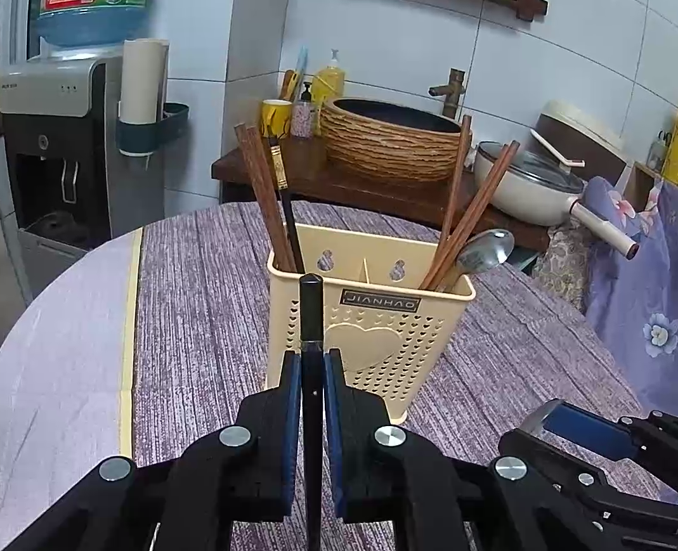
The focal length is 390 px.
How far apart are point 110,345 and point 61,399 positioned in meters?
0.08

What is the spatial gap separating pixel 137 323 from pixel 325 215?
383 mm

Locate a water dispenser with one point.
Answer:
(57,167)

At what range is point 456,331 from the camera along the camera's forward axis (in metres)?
0.46

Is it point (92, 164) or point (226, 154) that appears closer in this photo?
point (92, 164)

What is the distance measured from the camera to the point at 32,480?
204 millimetres

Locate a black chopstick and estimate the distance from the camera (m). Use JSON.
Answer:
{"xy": [309, 318], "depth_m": 0.123}

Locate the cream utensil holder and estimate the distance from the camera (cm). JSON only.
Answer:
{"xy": [371, 325], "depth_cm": 26.6}

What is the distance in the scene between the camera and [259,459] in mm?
76

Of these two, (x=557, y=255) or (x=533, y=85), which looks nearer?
(x=557, y=255)

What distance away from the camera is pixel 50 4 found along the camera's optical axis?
0.47m

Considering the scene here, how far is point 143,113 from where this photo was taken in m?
0.63

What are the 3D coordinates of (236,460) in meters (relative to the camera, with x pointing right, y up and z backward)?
(-0.021, -0.039, -0.073)

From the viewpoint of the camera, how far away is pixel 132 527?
0.06 metres

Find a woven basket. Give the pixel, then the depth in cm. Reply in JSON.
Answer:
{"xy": [390, 148], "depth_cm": 78.4}

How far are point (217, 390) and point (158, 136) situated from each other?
22.65 inches

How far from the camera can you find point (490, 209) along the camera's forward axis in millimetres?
847

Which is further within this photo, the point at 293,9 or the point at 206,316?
the point at 293,9

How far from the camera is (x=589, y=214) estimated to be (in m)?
0.70

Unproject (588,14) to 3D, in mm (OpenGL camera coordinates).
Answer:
(819, 812, -836)

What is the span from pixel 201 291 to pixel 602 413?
51.6 centimetres
